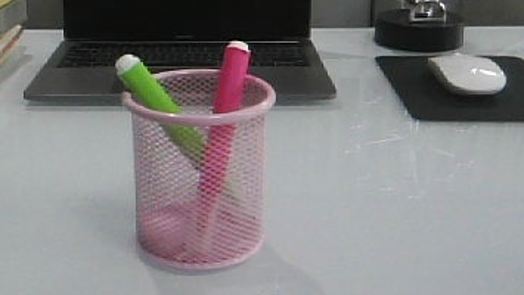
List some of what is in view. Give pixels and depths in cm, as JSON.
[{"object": "pink highlighter pen", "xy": [232, 84], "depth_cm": 44.4}, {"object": "green highlighter pen", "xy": [127, 68], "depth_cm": 42.0}, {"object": "ferris wheel desk ornament", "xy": [421, 21], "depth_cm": 88.0}, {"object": "white computer mouse", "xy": [464, 73], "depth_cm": 70.2}, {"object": "pink mesh pen holder", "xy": [200, 180], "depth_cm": 40.7}]
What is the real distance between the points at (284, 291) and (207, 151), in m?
0.093
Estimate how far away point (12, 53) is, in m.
0.852
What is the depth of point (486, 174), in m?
0.556
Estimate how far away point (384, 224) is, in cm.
48.4
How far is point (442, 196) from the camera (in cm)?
52.2
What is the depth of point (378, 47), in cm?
87.1
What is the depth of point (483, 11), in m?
1.053
